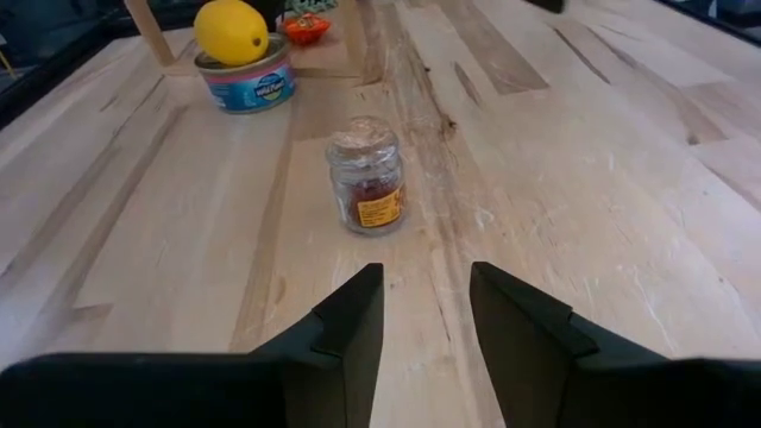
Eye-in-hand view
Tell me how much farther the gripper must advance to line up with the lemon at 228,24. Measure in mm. 240 mm
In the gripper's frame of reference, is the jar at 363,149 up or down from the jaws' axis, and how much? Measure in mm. Up by 21 mm
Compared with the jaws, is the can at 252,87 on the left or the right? Left
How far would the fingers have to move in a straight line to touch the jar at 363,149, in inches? 4.3 in
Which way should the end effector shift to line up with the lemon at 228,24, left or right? Left
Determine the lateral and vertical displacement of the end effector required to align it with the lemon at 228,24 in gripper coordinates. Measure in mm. Left by 134 mm; up by 97 mm
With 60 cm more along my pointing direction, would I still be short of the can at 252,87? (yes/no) No
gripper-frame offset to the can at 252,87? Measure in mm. Left by 126 mm; up by 49 mm; forward by 258 mm
